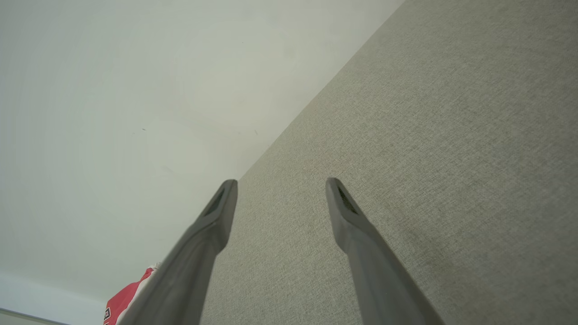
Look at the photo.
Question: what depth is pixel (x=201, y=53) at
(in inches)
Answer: It's about 20.3 in away.

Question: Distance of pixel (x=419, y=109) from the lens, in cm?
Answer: Roughly 19.9 cm from the viewpoint.

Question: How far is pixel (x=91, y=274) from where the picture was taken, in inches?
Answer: 35.6 in, roughly.

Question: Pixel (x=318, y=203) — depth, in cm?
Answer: That's 23.8 cm.

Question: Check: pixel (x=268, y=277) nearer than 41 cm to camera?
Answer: yes

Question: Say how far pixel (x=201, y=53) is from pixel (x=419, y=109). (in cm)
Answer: My estimate is 51.7 cm.

